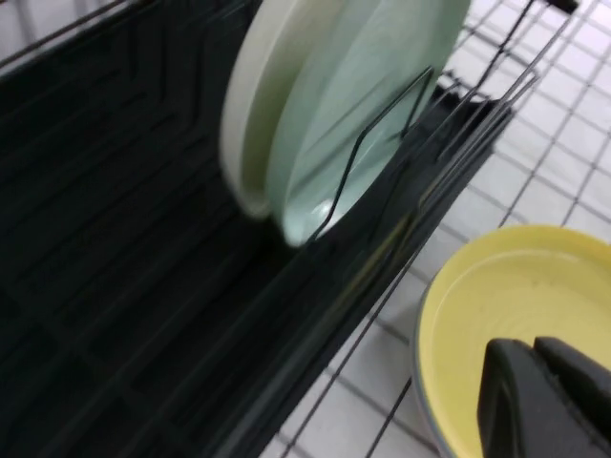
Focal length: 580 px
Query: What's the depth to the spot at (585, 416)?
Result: The depth is 0.089 m.
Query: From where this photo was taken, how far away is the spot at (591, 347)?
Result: About 0.402 m from the camera.
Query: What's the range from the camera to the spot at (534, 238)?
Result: About 0.418 m from the camera.
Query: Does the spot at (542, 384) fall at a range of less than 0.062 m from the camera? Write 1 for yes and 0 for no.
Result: 0
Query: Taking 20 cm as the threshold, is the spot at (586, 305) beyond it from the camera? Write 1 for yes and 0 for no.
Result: 1
